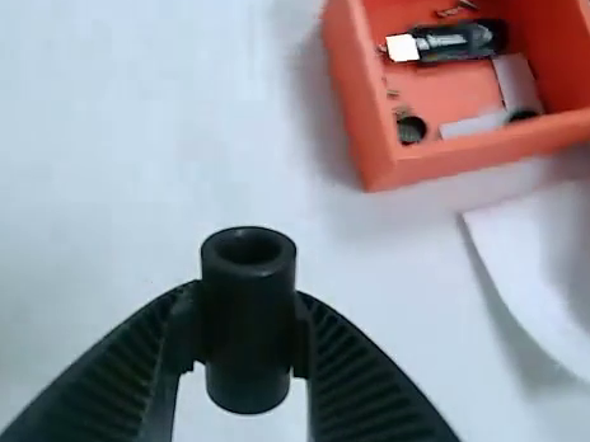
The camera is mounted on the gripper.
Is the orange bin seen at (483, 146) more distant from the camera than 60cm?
nope

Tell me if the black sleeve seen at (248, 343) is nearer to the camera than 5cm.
nope

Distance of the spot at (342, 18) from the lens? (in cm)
Looks like 25.5cm.

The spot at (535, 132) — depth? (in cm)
About 23.5cm.

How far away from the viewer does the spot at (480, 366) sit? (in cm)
Close to 25.9cm.

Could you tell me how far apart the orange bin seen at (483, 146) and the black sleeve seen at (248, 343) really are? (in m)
That's roughly 0.152m.

